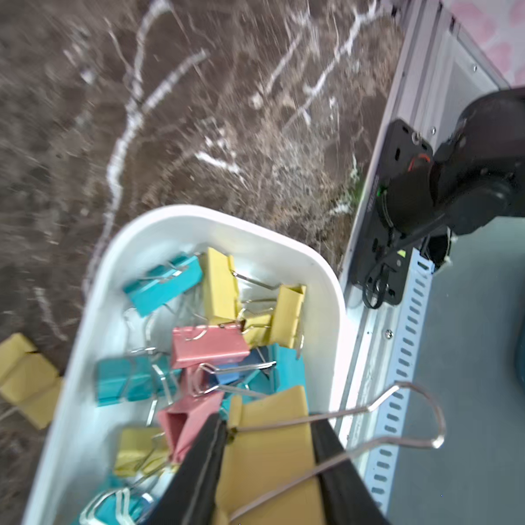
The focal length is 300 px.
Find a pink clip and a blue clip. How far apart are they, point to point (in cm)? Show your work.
Pink clip: pixel (216, 345), depth ≈ 20.3 cm
Blue clip: pixel (173, 278), depth ≈ 20.5 cm
Gap across the image ≈ 5.3 cm
Depth gap = 20.5 - 20.3 = 0.2 cm
Total distance = sqrt(gap across the image^2 + depth gap^2) = sqrt(5.3^2 + 0.2^2) = 5.3 cm
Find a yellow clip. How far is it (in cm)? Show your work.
Location: (219, 281)
Edge pixels: (218, 251), (223, 322)
Span in pixels = sqrt((223 - 218)^2 + (322 - 251)^2) = 71 px
Actual span ≈ 5.0 cm
Distance from the camera = focal length * actual span / span in pixels = 300 * 5.0 / 71 = 21.1 cm
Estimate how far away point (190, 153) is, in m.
0.242
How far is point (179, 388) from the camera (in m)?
0.207
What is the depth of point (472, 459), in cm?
36.2
